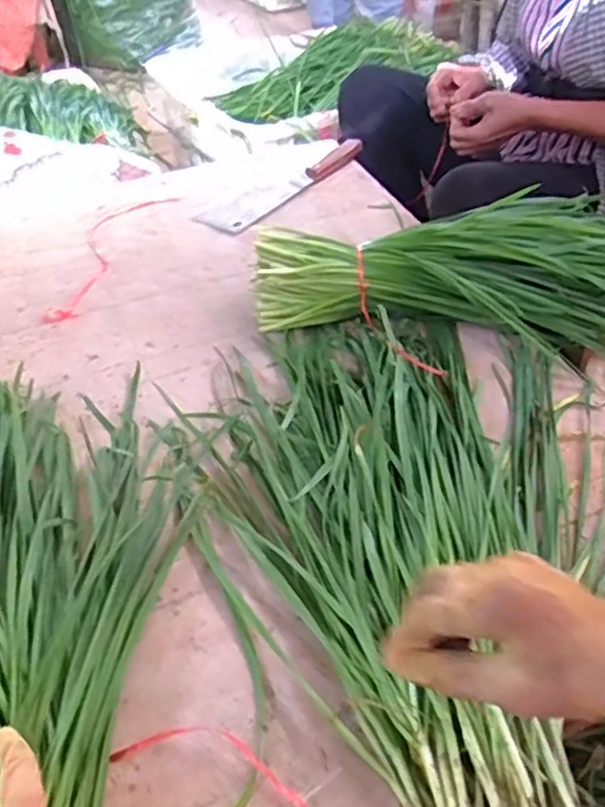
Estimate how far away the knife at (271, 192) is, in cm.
99.6
